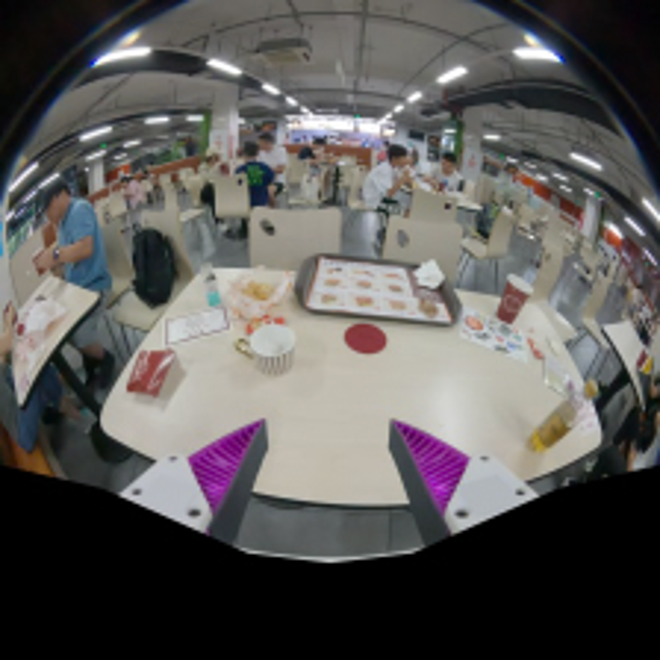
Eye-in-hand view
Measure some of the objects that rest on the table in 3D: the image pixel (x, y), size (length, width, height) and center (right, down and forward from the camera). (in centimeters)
red fry box: [151, 369]; [9.7, 8.3, 4.3]; [-33.3, 8.7, 39.4] cm

